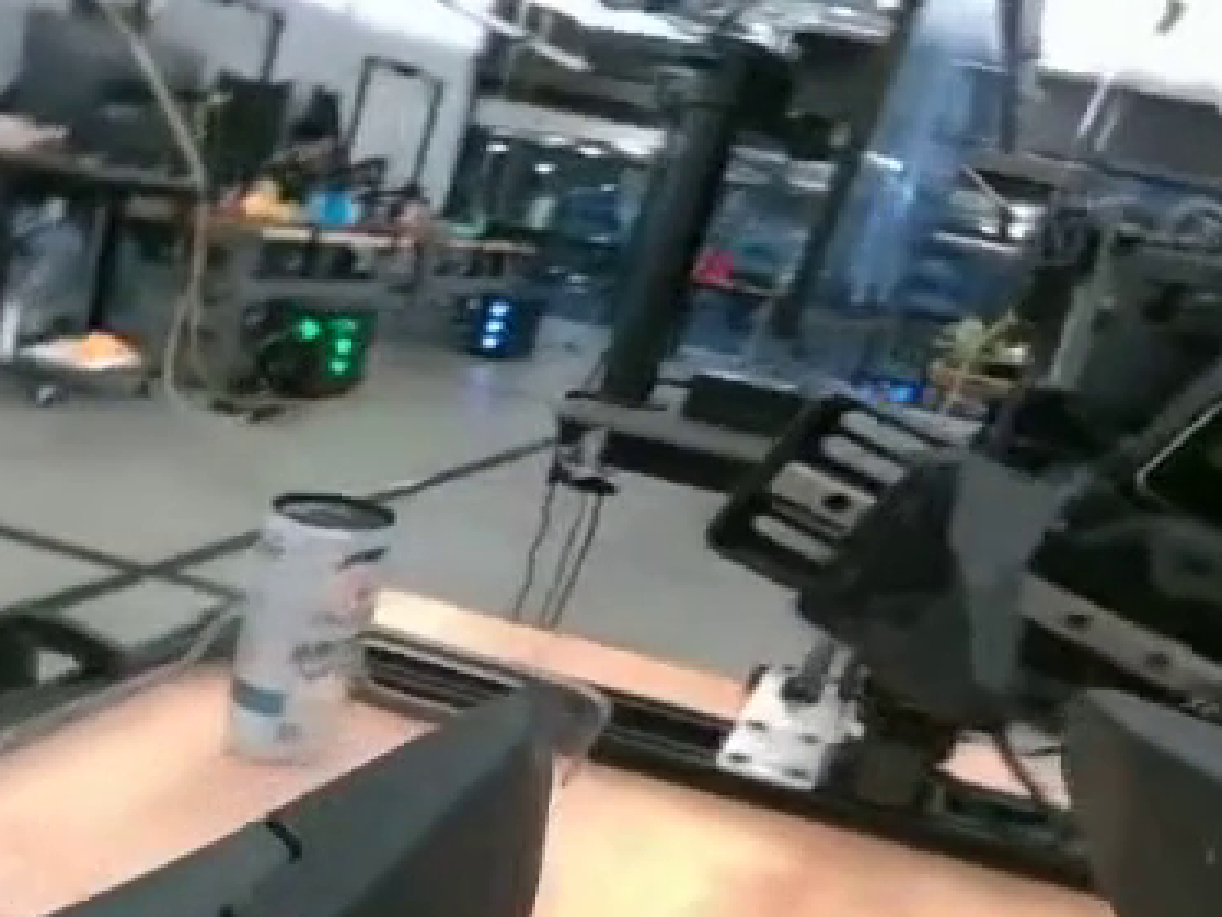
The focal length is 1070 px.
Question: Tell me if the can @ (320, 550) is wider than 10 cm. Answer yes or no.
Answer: No.

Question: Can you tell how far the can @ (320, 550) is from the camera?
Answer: 47.9 cm.

